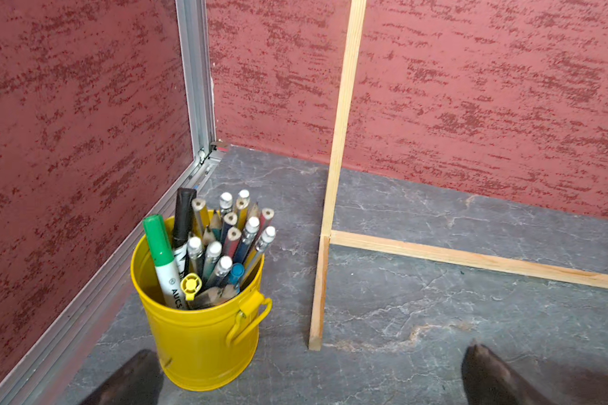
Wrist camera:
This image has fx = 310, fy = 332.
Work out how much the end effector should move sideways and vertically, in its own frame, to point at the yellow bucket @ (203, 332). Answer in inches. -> Left by 2.9 in; down by 3.6 in.
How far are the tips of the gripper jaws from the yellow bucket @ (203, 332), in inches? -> Roughly 5.8 in.
